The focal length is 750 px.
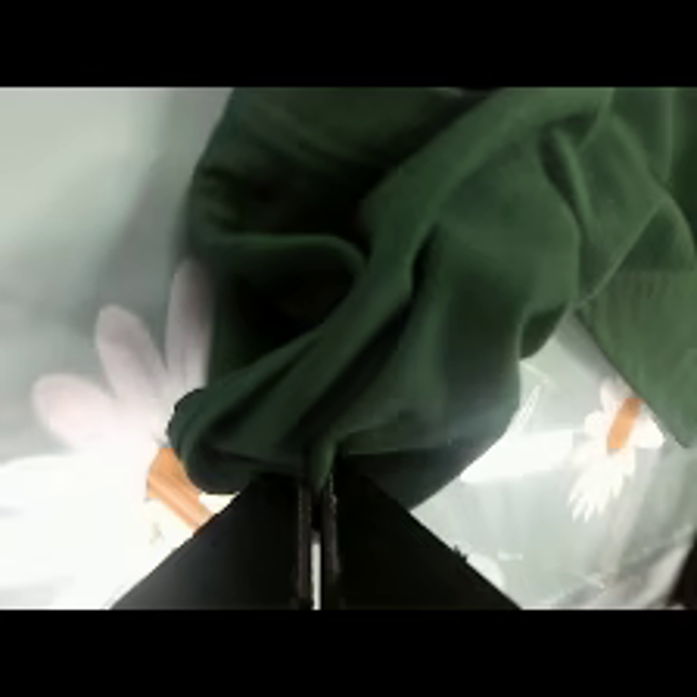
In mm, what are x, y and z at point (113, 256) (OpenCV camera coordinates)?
(-48, -24, 172)

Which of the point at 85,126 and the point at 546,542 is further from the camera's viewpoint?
the point at 546,542

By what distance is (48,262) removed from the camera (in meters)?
0.16

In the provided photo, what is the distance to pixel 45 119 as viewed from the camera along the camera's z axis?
0.493 ft

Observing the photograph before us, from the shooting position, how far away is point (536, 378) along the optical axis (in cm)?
34.2

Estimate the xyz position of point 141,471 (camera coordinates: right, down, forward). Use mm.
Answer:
(-48, 29, 198)

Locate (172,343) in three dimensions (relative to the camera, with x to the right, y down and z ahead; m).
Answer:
(-0.039, -0.004, 0.191)

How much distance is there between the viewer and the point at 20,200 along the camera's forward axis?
0.500 feet

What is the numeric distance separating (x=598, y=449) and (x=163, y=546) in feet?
0.97

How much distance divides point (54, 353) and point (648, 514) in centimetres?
49.0

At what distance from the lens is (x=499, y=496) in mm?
357

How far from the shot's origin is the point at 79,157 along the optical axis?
0.16 metres

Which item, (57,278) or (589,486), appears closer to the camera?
(57,278)

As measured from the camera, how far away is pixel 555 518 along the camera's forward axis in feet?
1.36

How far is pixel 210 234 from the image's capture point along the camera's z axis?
18.1 centimetres

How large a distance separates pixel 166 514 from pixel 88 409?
0.146 ft

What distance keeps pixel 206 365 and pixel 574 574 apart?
350 millimetres

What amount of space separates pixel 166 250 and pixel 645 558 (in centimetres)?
51.3

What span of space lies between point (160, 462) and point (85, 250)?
63 mm

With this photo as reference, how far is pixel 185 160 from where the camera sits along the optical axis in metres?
0.18

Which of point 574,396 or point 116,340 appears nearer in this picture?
point 116,340
